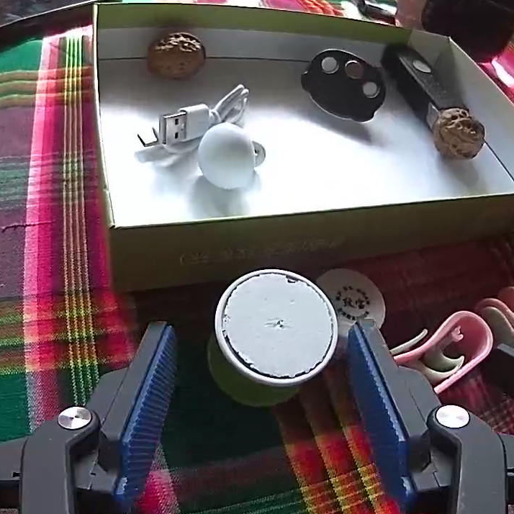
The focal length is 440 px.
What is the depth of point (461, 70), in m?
0.277
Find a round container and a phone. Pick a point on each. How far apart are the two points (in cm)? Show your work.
Round container: at (274, 325), depth ~ 11.7 cm
Phone: at (30, 6), depth ~ 23.2 cm
Gap across the image ~ 22.2 cm
Depth gap = 23.2 - 11.7 = 11.5 cm
Total distance = sqrt(gap across the image**2 + depth gap**2) = sqrt(22.2**2 + 11.5**2) = 25.0 cm
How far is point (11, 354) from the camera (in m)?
0.122
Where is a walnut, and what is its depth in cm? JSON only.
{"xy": [174, 55], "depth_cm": 20.6}
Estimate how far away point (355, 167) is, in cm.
21.5
